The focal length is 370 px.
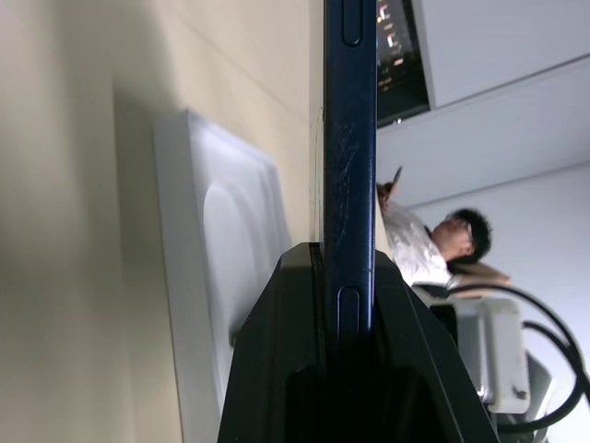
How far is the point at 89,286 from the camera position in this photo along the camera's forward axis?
0.411ft

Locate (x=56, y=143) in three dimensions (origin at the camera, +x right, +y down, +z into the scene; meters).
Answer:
(-0.085, -0.028, 0.128)

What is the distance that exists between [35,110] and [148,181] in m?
0.051

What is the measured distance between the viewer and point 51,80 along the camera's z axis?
0.133 metres

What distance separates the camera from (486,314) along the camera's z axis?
0.160m

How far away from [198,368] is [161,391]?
0.021 metres

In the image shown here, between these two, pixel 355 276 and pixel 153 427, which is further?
pixel 153 427

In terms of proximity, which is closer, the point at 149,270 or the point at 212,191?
the point at 149,270

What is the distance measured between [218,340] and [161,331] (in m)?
0.032

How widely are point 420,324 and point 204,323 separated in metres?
0.124

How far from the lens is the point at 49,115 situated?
0.422 ft

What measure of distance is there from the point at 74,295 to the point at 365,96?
0.112 m

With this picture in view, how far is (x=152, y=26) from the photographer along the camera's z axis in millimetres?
200

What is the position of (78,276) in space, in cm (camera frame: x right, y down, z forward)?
(-7.4, 1.8, 12.3)

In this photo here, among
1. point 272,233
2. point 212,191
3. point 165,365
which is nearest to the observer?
point 165,365

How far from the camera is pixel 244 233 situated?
22.6cm

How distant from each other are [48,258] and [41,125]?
0.157 ft

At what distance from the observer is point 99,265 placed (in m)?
0.131

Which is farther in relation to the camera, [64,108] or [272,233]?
[272,233]

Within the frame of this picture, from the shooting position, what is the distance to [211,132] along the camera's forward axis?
8.30 inches

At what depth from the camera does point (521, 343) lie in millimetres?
155

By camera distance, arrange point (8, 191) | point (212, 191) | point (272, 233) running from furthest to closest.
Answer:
point (272, 233) > point (212, 191) > point (8, 191)

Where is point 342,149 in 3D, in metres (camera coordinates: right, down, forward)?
(0.008, -0.013, 0.065)
